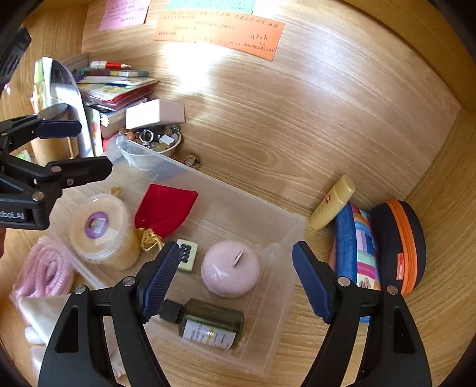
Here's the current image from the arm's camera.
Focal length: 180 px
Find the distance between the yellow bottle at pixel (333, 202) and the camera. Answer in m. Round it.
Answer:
Looking through the camera, the yellow bottle at pixel (333, 202) is about 0.25 m away.
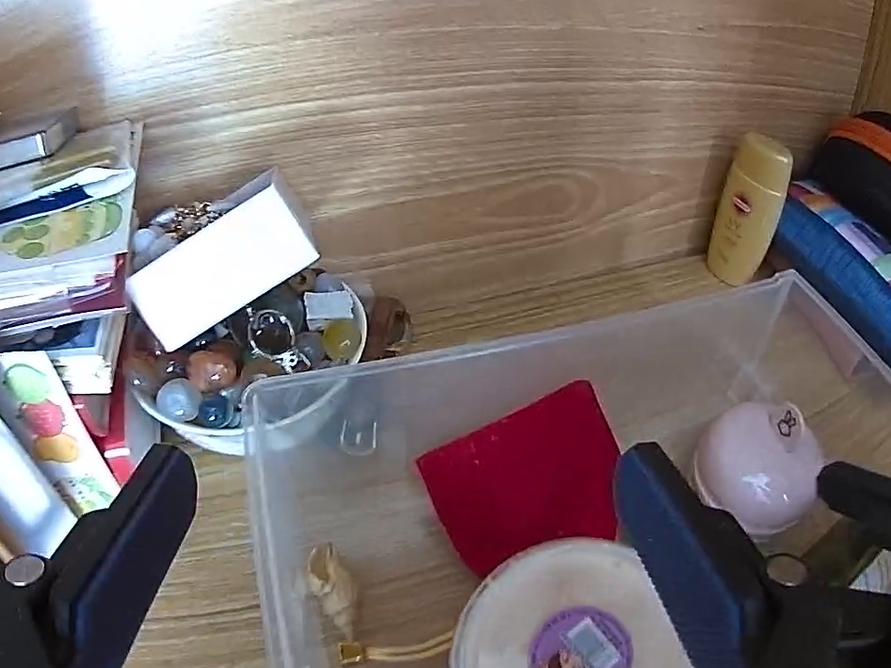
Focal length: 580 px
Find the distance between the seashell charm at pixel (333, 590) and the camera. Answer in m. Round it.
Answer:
Looking through the camera, the seashell charm at pixel (333, 590) is about 0.19 m away.
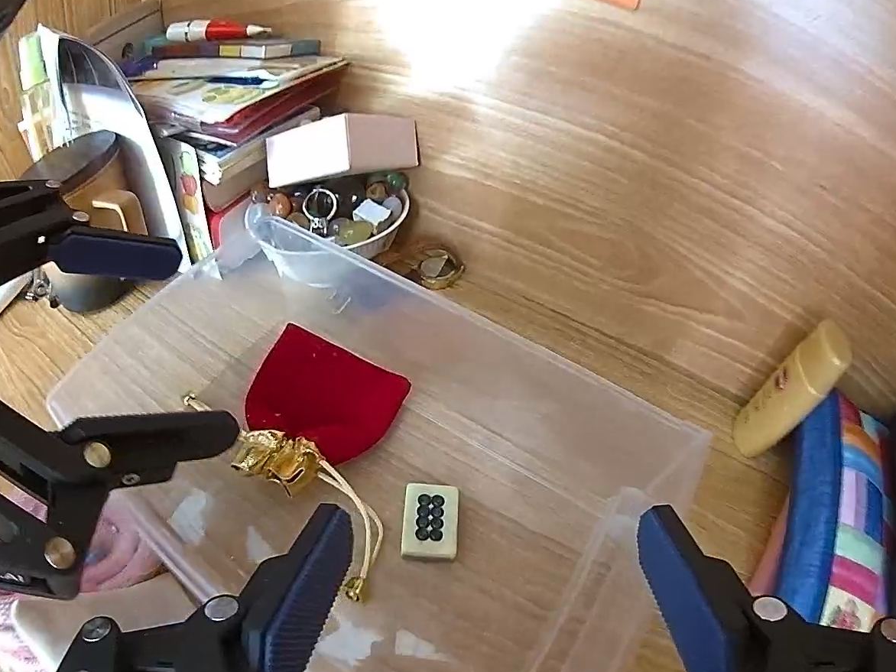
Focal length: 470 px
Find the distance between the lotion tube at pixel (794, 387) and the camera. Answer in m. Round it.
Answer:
Looking through the camera, the lotion tube at pixel (794, 387) is about 0.23 m away.
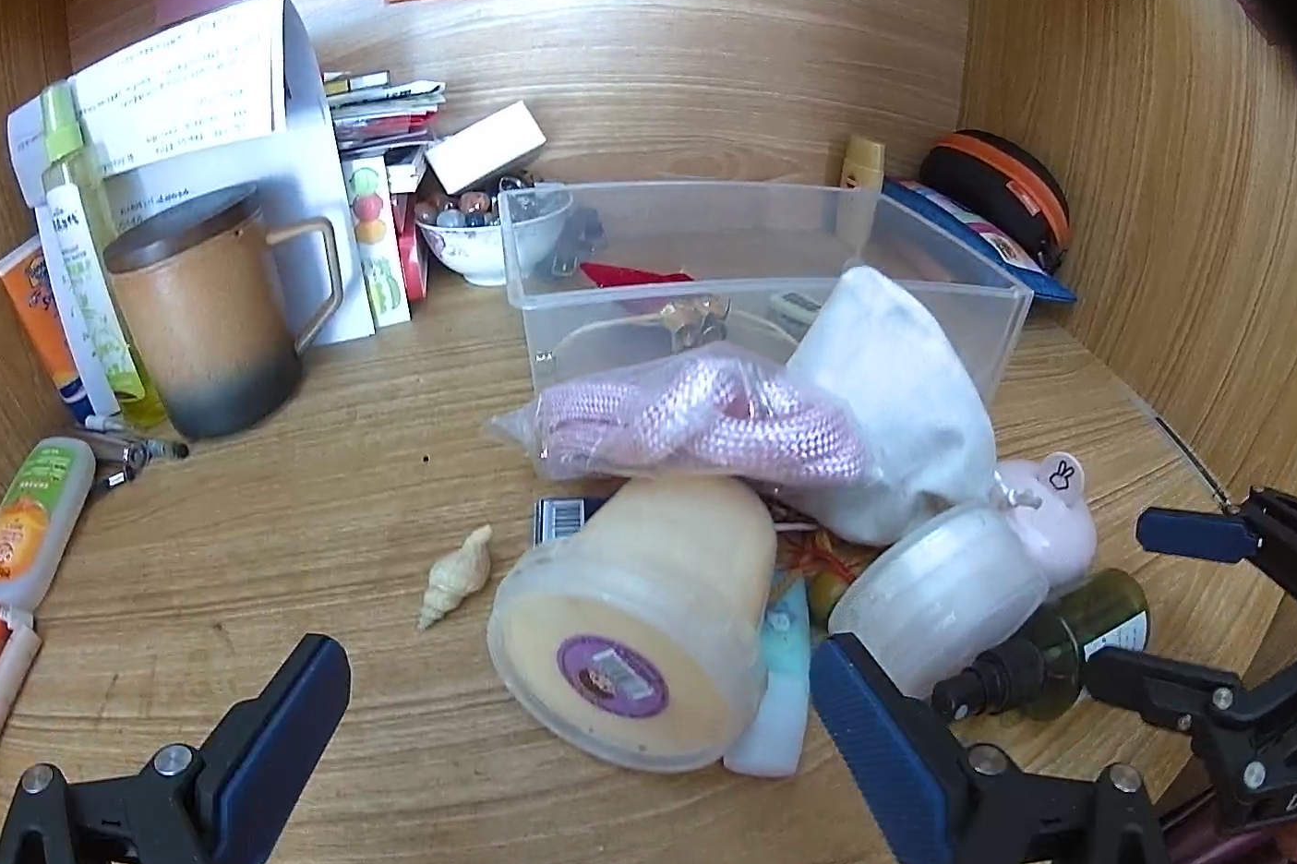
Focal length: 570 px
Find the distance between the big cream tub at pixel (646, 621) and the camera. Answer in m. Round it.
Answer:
Looking through the camera, the big cream tub at pixel (646, 621) is about 0.11 m away.
